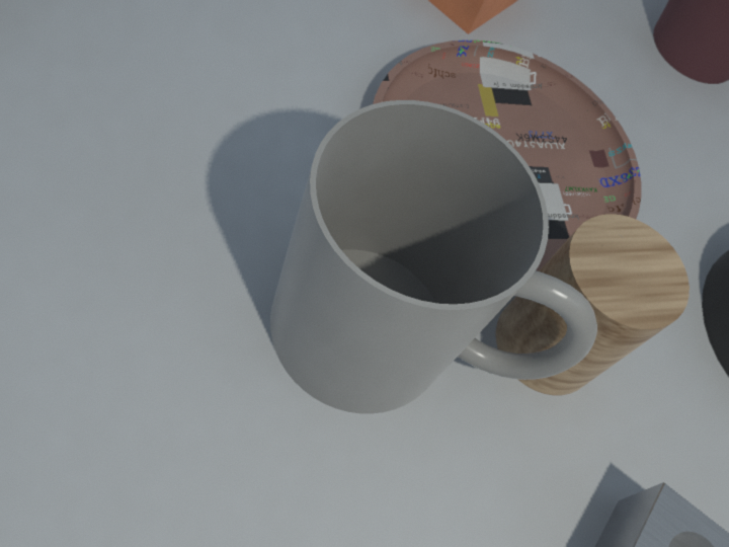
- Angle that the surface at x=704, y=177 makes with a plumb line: 90 degrees
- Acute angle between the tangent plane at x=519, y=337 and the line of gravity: 0 degrees
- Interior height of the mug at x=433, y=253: 10 centimeters
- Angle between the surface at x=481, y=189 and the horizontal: 90 degrees
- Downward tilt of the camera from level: 58 degrees
